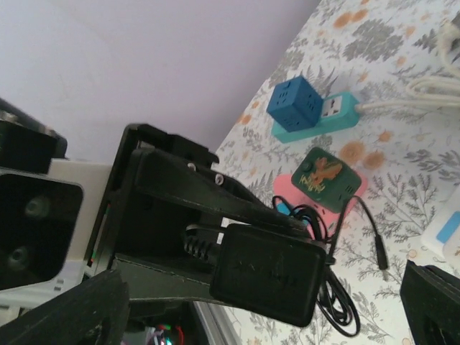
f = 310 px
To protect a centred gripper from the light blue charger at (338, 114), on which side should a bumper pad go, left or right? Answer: right
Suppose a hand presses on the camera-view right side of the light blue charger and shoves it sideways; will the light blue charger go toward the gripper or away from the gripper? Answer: toward the gripper
